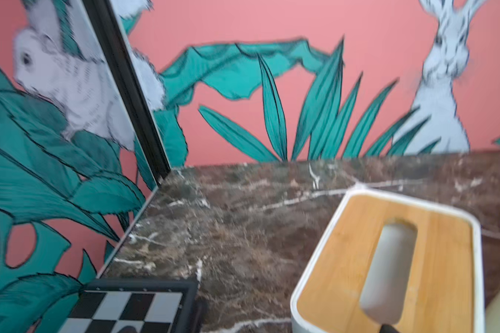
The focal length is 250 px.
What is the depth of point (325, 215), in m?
0.358
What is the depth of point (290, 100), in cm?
45.8
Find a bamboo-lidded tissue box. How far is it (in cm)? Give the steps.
Pixel: (425, 287)
Opposite edges: (290, 302), (483, 296)
Size in pixels = √((483 - 290)² + (302 - 296)²) = 193 px
Physical size ≈ 14.4 cm
Depth = focal length · physical size / size in pixels = 250 · 14.4 / 193 = 18.7 cm
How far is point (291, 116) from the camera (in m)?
0.473
